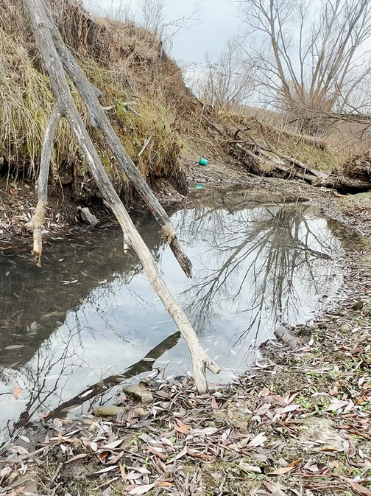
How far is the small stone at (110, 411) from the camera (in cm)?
251.0
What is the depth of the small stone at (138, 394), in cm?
271.3
